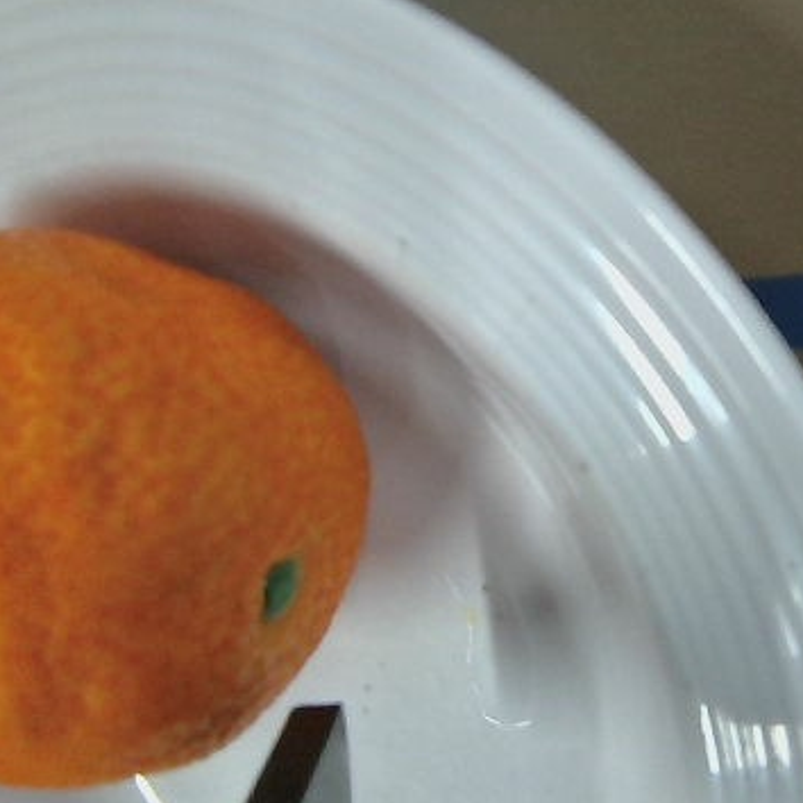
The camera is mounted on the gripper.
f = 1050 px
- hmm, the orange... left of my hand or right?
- left
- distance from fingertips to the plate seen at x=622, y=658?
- 25 millimeters
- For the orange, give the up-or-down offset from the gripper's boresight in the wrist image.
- 50 millimeters up
